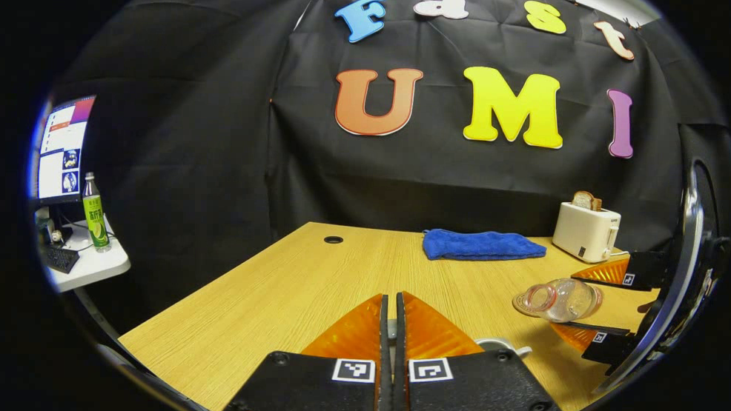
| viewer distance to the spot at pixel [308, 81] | 78.5 cm. |
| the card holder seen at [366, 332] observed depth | No card holder in this image. |
